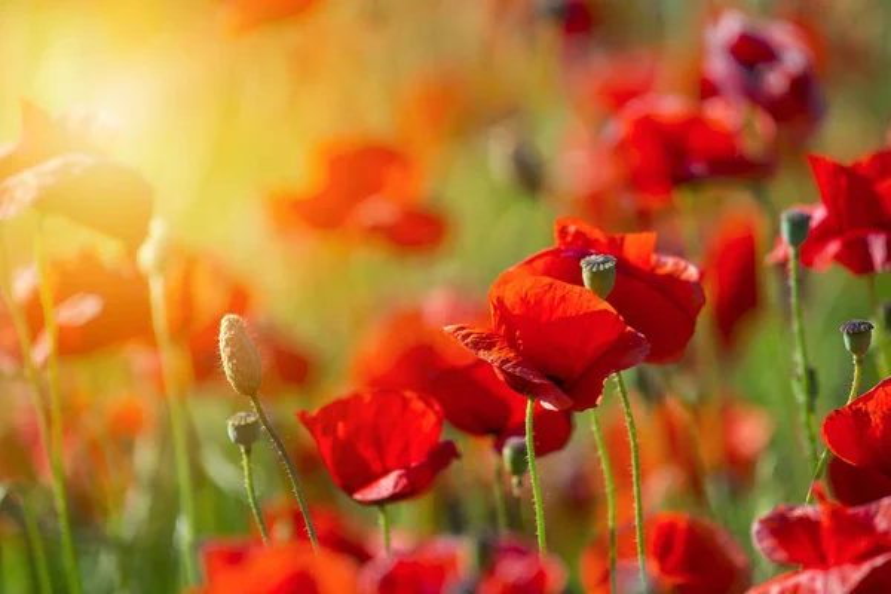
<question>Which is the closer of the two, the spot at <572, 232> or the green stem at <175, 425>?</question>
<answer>the spot at <572, 232></answer>
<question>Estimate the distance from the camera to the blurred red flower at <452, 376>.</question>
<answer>around 54.0 centimeters</answer>
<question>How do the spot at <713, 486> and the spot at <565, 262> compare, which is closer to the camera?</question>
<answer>the spot at <565, 262></answer>
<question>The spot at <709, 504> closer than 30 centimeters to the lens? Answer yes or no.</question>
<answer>no</answer>
